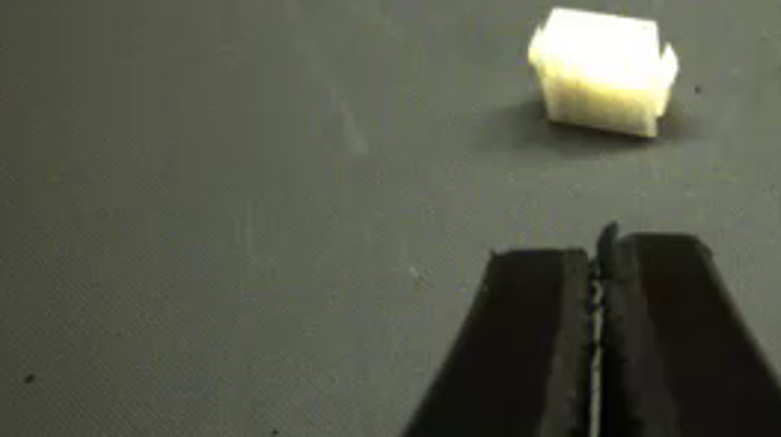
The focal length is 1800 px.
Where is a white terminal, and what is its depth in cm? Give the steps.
Location: (604, 69)
Endpoints: (592, 125), (610, 16)
Size in the image = √((610 − 592)² + (125 − 16)²) = 110 px
True size ≈ 2.1 cm
Distance = focal length × true size ÷ size in the image = 1800 × 2.1 ÷ 110 = 34.4 cm
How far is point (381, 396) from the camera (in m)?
0.296
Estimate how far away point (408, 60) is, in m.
0.349
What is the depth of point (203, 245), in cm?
32.2
